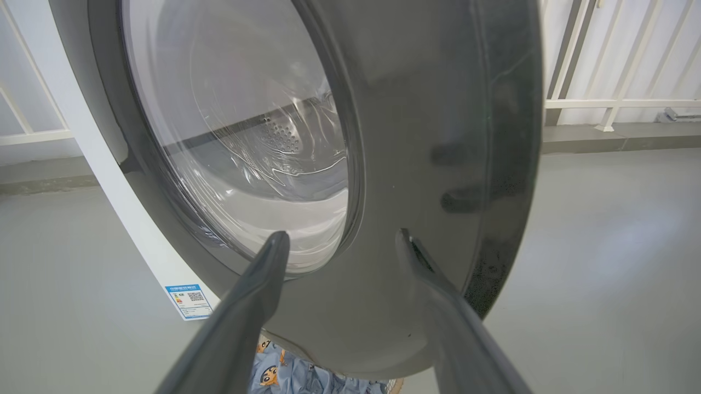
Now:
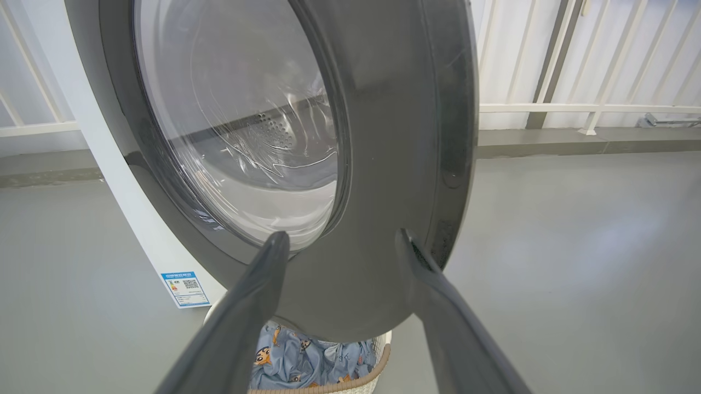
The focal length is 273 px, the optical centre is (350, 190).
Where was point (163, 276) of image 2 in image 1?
[167, 288]
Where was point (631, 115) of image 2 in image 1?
[649, 110]
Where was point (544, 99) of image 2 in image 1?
[559, 95]
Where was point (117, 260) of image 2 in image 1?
[124, 269]
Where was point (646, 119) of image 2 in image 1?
[666, 114]
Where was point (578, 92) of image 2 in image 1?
[594, 87]
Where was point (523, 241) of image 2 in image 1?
[541, 246]
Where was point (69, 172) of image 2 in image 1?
[78, 178]
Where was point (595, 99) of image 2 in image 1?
[612, 94]
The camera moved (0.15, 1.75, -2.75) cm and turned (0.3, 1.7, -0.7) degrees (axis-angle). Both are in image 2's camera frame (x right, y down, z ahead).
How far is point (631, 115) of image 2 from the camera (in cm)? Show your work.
In image 1: (649, 110)
Lens distortion: too large to triangulate
Depth ≈ 152.9 cm
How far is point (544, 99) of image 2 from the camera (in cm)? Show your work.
In image 1: (559, 95)
Lens distortion: small
With the camera's turn undone = (559, 95) rotated by (-0.3, -1.7, 0.7) degrees = (547, 101)
Parallax in x = 547 - 544 = 3 px, too small to triangulate
Depth ≈ 141.4 cm
